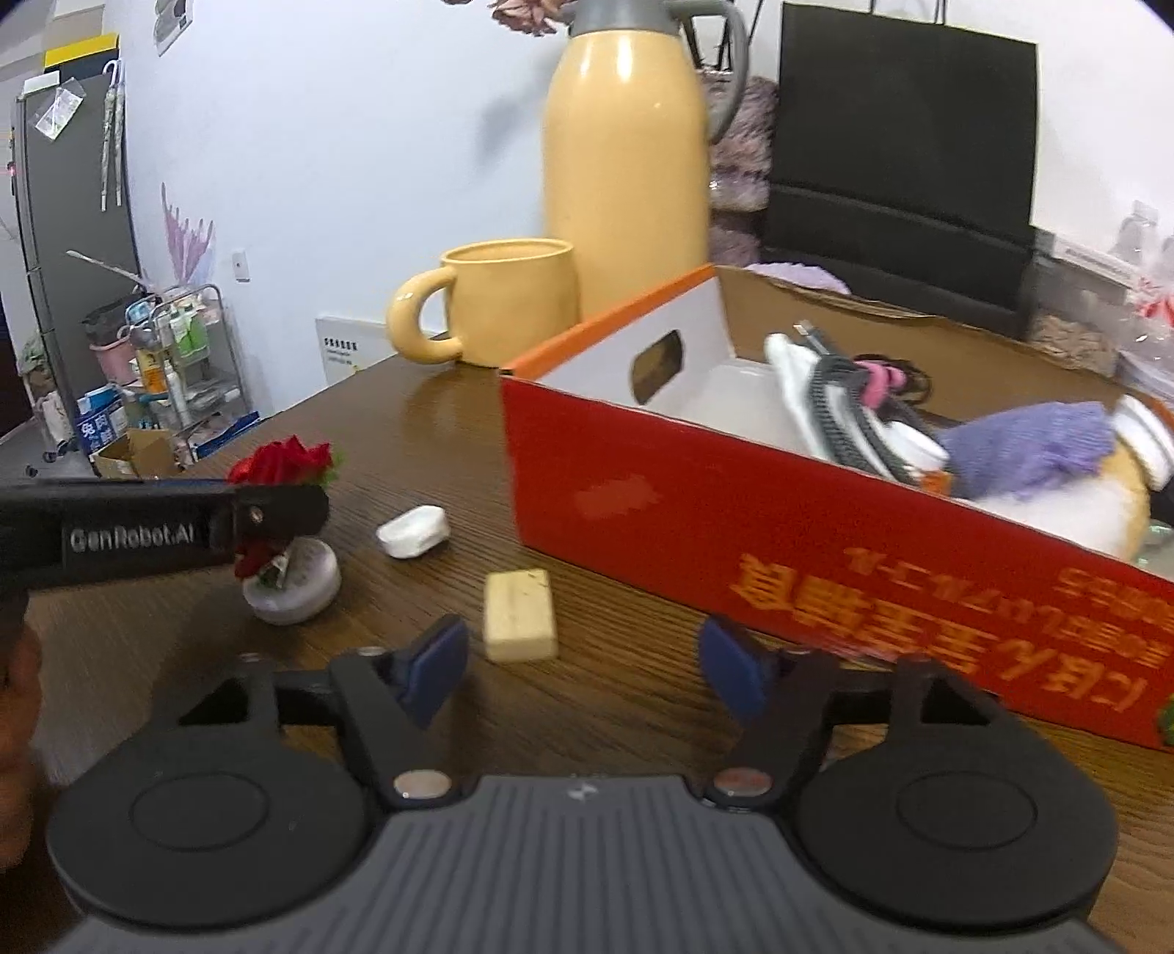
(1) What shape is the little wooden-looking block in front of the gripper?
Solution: A rectangular block.
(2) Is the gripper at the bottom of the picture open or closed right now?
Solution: It's open.
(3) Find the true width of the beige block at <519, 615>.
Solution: 2 centimetres
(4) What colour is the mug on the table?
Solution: The mug is yellow.
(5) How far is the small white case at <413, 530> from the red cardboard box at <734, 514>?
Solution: 12 centimetres
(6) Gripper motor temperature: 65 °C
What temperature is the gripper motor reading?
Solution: 65 °C
